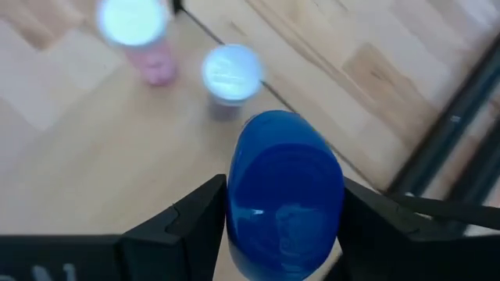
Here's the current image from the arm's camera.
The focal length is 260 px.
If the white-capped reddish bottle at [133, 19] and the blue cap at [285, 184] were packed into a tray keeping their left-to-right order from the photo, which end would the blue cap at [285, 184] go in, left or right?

right

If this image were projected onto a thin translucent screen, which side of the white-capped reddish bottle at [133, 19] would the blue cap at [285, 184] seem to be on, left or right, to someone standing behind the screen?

left

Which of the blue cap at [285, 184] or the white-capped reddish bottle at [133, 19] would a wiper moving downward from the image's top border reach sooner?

the white-capped reddish bottle

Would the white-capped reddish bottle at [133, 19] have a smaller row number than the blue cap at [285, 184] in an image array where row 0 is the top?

yes

